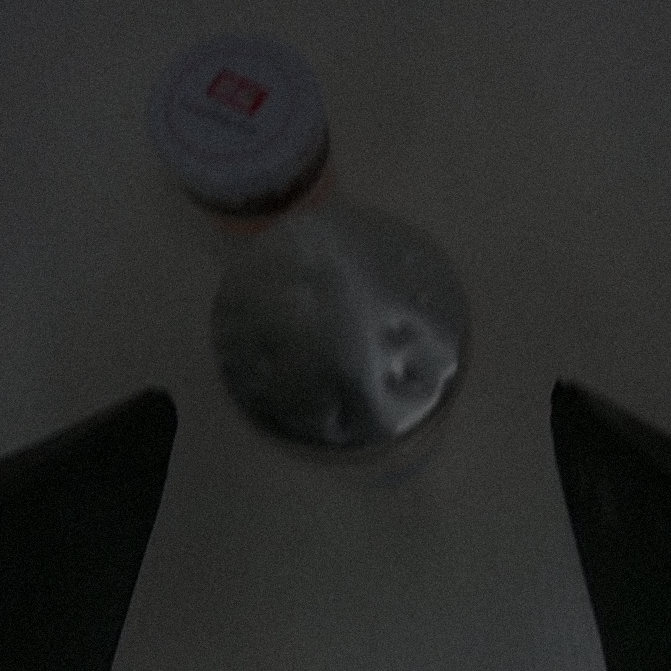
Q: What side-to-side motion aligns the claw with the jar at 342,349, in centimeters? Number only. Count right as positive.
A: -0.4
